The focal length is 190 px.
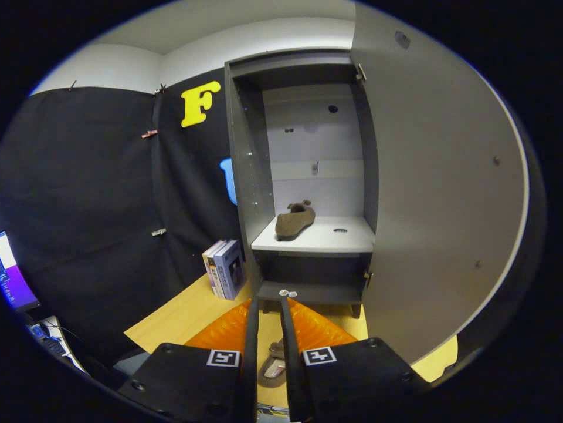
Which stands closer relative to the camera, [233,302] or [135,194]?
[233,302]

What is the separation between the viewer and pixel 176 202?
36.94 inches

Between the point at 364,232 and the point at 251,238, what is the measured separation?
322 mm

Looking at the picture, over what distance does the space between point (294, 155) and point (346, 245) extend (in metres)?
0.415

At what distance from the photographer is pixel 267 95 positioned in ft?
2.026

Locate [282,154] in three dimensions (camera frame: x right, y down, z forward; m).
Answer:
(0.006, -0.241, 0.686)

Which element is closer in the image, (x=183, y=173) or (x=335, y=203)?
(x=335, y=203)

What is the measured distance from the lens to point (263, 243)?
498mm

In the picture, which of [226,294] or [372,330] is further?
[226,294]

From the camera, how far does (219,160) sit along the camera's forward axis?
0.841 m

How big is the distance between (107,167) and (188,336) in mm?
928

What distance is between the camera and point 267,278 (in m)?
0.622

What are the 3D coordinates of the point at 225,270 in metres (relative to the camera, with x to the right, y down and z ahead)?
(-0.195, 0.238, 0.626)

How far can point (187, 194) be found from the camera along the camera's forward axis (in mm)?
899

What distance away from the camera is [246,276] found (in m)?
0.770

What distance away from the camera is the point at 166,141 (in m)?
0.852

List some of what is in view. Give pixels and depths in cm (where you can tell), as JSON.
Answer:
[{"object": "shoe cabinet", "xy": [246, 176], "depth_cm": 48.6}, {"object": "pale wooden tabletop", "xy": [169, 319], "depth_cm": 50.8}, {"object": "brown shoe", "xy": [275, 364]}, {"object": "cabinet door", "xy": [433, 194]}, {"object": "light shelf", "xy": [322, 239], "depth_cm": 49.6}, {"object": "lit monitor", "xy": [10, 271]}]

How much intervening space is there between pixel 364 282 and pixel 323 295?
0.146 m
